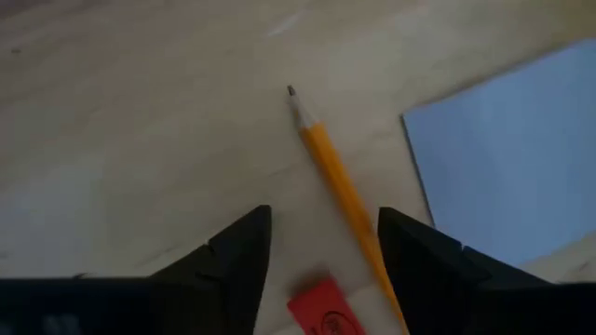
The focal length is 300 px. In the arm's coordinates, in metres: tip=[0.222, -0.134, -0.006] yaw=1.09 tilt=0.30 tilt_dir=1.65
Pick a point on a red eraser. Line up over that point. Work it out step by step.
Red eraser: at (323, 307)
Spot straight below the gripper: (325, 219)
Gap right in the picture ≈ -0.002 m
Gap up in the picture ≈ -0.034 m
Picture right, in the arm's axes = (cos(yaw), sin(yaw)) = (cos(1.09), sin(1.09)) = (0.462, 0.887)
Picture up, in the arm's axes = (-sin(yaw), cos(yaw)) = (-0.887, 0.462)
Move = gap right × picture right + gap up × picture up = -0.002 × (0.462, 0.887) + (-0.034) × (-0.887, 0.462) = (0.029, -0.017) m
New position = tip + move = (0.222, -0.134) + (0.029, -0.017) = (0.251, -0.151) m
Distance to move = √(0.029² + (-0.017)²) = 0.034 m
Lined up to begin with (within 0.02 m)? 0.034 ≥ 0.02, so no
